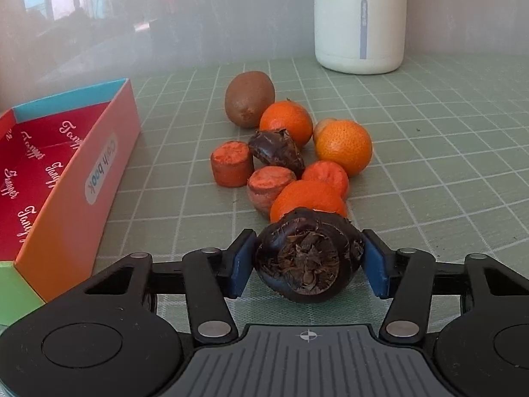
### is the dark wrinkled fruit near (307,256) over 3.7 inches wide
no

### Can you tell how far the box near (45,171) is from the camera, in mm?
230 millimeters

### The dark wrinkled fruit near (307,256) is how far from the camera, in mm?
116 millimeters

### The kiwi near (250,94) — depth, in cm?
26.6 centimeters

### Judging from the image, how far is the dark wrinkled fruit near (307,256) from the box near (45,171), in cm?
27.7 centimeters

